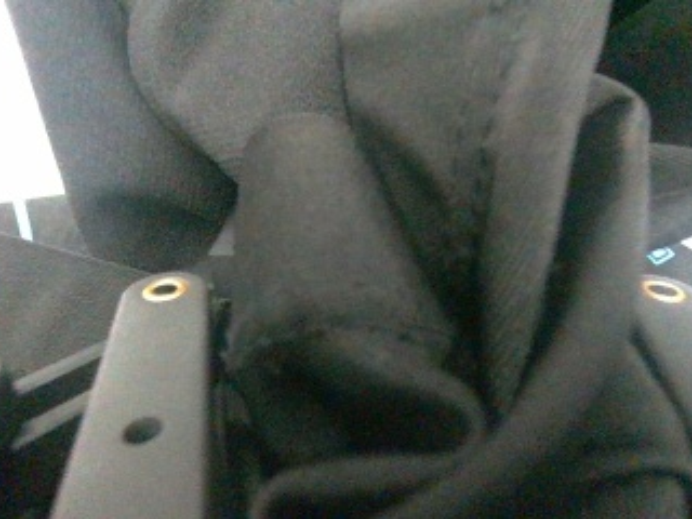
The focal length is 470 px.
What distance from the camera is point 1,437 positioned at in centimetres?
6.5

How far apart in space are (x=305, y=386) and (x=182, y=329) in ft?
0.073

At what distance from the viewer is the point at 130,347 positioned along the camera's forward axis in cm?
7.0

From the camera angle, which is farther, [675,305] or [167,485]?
[675,305]

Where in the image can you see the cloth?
(418, 249)

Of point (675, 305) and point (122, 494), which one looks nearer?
point (122, 494)

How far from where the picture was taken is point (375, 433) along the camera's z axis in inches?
2.54

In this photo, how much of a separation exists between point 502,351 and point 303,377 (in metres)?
0.028

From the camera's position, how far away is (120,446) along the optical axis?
5.3cm

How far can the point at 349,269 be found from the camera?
0.068 metres

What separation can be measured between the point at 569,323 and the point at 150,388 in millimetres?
57

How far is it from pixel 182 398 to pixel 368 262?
3.1 cm

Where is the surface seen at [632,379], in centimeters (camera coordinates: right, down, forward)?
(3.8, 1.6, 6.1)

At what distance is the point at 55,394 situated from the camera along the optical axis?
0.254 feet

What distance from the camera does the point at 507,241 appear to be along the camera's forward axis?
0.226 ft

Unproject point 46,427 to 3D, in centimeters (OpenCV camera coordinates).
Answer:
(-4.3, 2.4, 6.8)

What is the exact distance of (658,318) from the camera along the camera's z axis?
7.1cm
